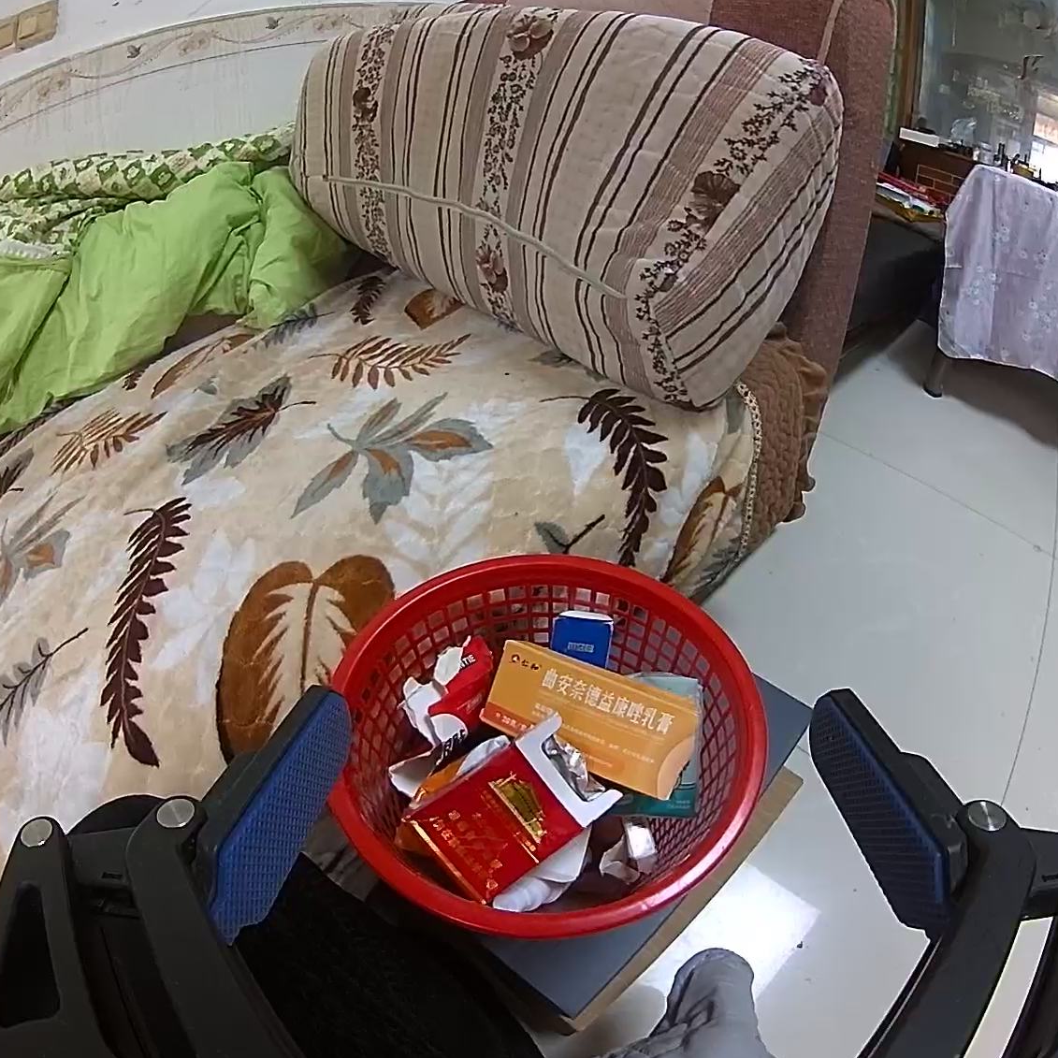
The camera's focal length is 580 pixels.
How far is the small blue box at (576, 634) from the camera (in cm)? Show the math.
Real span ≈ 3.5 cm
Edge pixels: (550, 629), (610, 642)
Span in pixels = √((610 - 550)² + (642 - 629)²) = 61 px
Depth = focal length × real span / span in pixels = 580 × 3.5 / 61 = 33.3 cm
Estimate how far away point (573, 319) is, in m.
0.485
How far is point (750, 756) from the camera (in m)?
0.236
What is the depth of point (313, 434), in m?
0.447
